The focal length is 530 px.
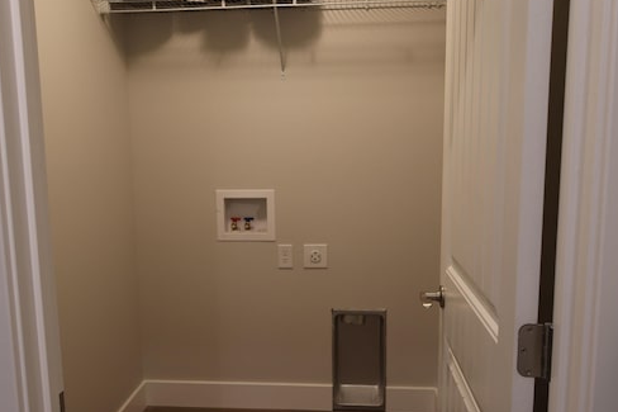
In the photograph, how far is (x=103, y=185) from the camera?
235 cm

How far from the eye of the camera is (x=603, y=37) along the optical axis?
2.32ft

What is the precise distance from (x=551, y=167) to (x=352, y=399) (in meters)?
2.22

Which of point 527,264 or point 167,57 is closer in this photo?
point 527,264

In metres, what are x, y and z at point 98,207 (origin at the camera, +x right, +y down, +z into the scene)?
(-0.92, 0.01, 2.29)

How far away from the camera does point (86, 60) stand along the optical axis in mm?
2211

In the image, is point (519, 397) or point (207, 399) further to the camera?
point (207, 399)

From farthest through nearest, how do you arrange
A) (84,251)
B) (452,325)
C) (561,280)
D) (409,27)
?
(409,27)
(84,251)
(452,325)
(561,280)

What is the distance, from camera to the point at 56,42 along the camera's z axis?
6.49 ft

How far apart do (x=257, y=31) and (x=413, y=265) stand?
1373 mm

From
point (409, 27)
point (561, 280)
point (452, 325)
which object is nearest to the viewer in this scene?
point (561, 280)

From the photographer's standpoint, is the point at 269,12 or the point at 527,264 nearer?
the point at 527,264

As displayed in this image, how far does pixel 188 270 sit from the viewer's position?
2.73 metres

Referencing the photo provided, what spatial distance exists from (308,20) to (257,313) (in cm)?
147

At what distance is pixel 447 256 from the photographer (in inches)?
58.2

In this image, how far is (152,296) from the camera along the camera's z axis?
9.05ft

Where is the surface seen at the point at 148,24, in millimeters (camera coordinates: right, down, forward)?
(-782, -880, 2604)

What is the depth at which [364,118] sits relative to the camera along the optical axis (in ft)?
8.52

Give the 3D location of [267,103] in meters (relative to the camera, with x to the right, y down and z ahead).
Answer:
(-0.20, -0.50, 2.62)

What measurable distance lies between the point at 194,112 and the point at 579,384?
7.31 feet

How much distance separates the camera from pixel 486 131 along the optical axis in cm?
105

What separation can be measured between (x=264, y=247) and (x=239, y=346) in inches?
21.6

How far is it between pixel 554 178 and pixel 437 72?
1829 millimetres
